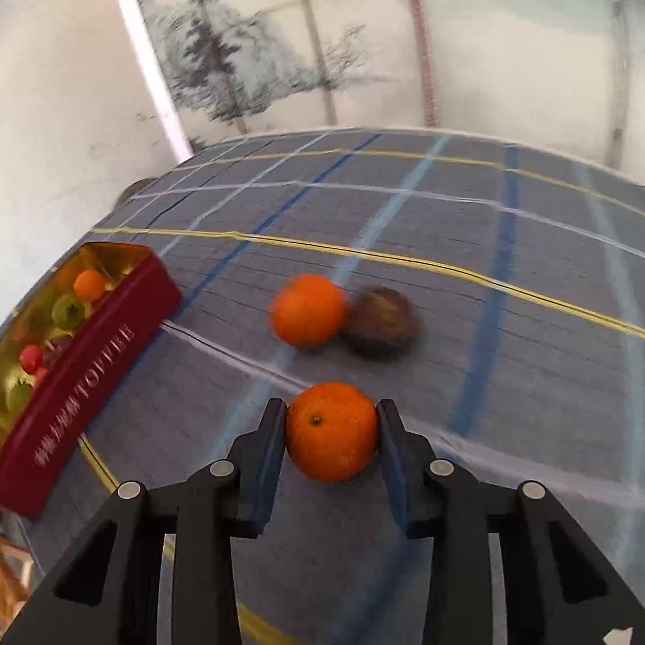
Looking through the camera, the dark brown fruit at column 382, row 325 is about 15 centimeters away.
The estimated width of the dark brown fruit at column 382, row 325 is 4 centimeters.
